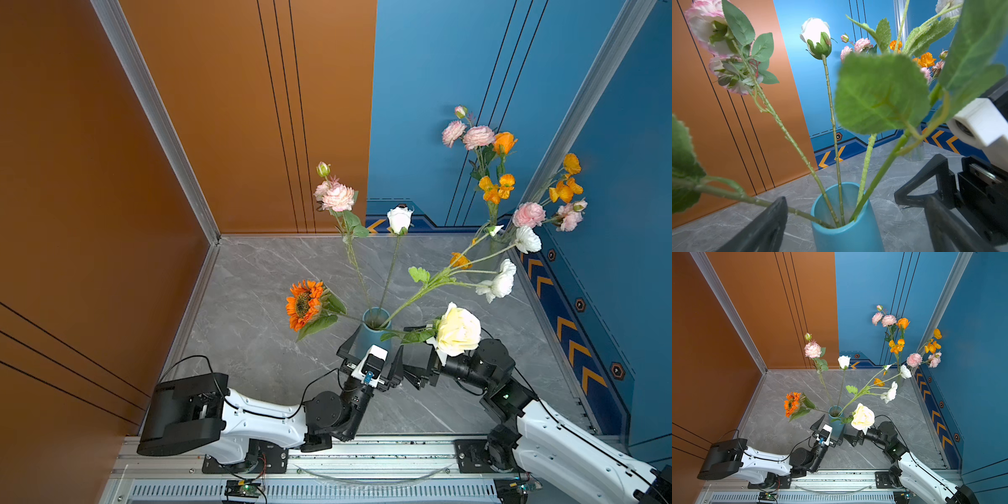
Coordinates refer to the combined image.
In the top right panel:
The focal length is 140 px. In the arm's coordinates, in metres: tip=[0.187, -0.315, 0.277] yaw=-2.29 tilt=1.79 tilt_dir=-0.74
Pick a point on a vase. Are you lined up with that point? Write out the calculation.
Vase: pixel (849, 237)
Going straight down, the gripper lands at: (855, 205)
Offset right in the picture: about -0.014 m
Offset up in the picture: about 0.031 m (as if seen from straight overhead; perspective puts the point's pixel below the landing spot)
Picture right, in the arm's axes = (cos(yaw), sin(yaw)) = (cos(-2.29), sin(-2.29)) = (-0.659, -0.752)
Picture up, in the arm's axes = (-sin(yaw), cos(yaw)) = (0.752, -0.659)
Move = offset right * picture right + offset up * picture up = -0.014 * (-0.659, -0.752) + 0.031 * (0.752, -0.659) = (0.033, -0.010) m
Target = tip + move = (0.187, -0.315) + (0.033, -0.010) = (0.220, -0.325) m
Length of the move = sqrt(0.033^2 + (-0.010)^2) = 0.034 m
Lined up (within 0.02 m)? 0.034 >= 0.02, so no
